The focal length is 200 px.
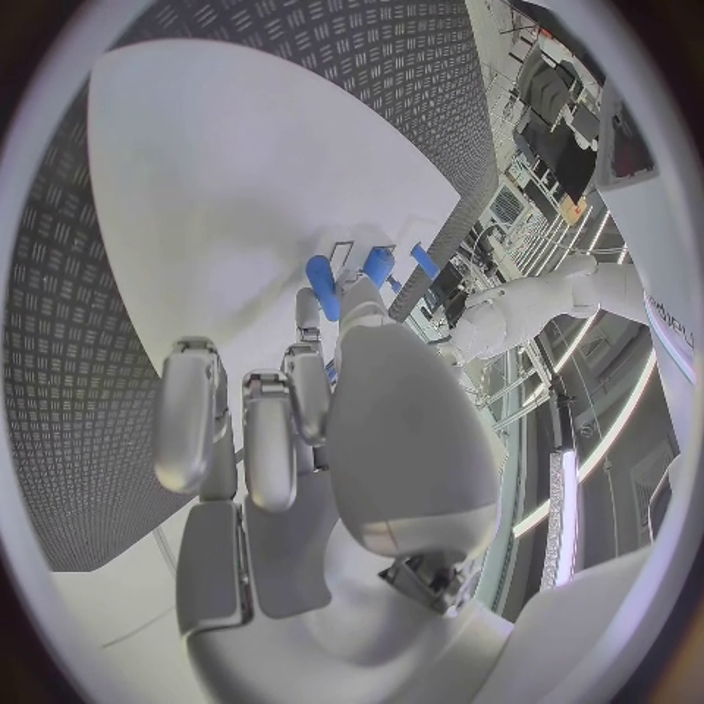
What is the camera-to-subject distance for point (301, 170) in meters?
0.079

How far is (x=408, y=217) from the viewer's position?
18.3 centimetres

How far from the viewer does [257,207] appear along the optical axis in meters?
0.077

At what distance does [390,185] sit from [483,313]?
32.1cm

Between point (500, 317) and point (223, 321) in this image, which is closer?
point (223, 321)

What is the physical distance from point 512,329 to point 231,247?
459mm

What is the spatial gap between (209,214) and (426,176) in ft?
0.597

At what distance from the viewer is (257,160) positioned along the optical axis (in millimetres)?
62

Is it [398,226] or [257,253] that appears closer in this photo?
[257,253]

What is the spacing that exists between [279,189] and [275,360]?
127 mm

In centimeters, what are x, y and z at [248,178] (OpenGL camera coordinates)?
(-4.1, 5.8, -6.4)

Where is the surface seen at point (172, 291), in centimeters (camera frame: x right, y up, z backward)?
(-8.0, 2.2, -6.8)

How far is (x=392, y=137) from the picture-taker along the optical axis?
9.6cm

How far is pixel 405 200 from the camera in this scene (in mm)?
157

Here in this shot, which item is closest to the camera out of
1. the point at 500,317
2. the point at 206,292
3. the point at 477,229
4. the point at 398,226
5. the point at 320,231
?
the point at 206,292

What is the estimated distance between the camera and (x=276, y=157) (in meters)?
0.066

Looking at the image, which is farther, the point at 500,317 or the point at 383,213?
the point at 500,317

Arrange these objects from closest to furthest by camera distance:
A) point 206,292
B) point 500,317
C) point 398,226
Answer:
1. point 206,292
2. point 398,226
3. point 500,317

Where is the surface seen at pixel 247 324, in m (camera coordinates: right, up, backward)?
(-0.066, 0.013, -0.122)

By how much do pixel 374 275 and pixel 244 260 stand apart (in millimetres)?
103

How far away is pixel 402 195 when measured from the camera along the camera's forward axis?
149 millimetres

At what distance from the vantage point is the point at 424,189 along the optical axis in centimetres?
16.5

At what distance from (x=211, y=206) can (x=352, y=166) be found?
0.079 m
